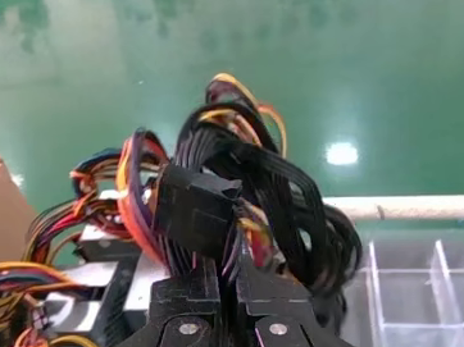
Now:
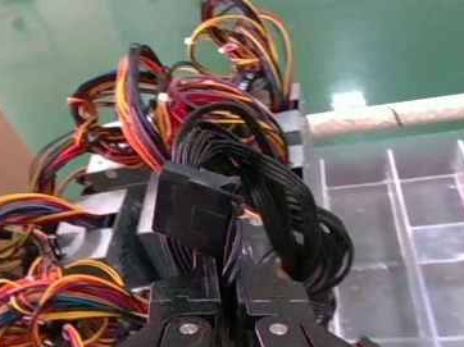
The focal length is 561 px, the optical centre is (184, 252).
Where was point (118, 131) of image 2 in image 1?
[115, 205]
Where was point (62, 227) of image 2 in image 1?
[52, 295]
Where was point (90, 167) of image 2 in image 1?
[85, 234]
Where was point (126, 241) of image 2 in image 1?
[112, 314]
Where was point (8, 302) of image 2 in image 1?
out of view
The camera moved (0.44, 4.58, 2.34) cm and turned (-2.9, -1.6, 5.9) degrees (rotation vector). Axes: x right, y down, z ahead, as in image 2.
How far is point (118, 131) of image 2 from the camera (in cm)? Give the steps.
Match in image 1: (115, 205)
Lens distortion: small
With the camera's turn undone = (115, 205) rotated by (2.9, 1.6, -5.9) degrees = (125, 183)
Disparity in y = 183 - 131 = 52 px
Pixels from centre = 183 - 252 = -69 px
Depth = (focal length × move down - pixels from centre × move ahead) / disparity = (561 × 4.58 - (-69) × 2.34) / 52 = (2569.38 - (-161.46)) / 52 = 2730.84 / 52 = 52.5 cm
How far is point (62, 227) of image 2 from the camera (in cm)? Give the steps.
Match in image 1: (52, 295)
Lens distortion: small
With the camera's turn undone = (52, 295) rotated by (2.9, 1.6, -5.9) degrees = (72, 279)
Disparity in y = 279 - 227 = 52 px
Pixels from centre = 279 - 252 = 27 px
Depth = (focal length × move down - pixels from centre × move ahead) / disparity = (561 × 4.58 - 27 × 2.34) / 52 = (2569.38 - 63.18) / 52 = 2506.2 / 52 = 48.2 cm
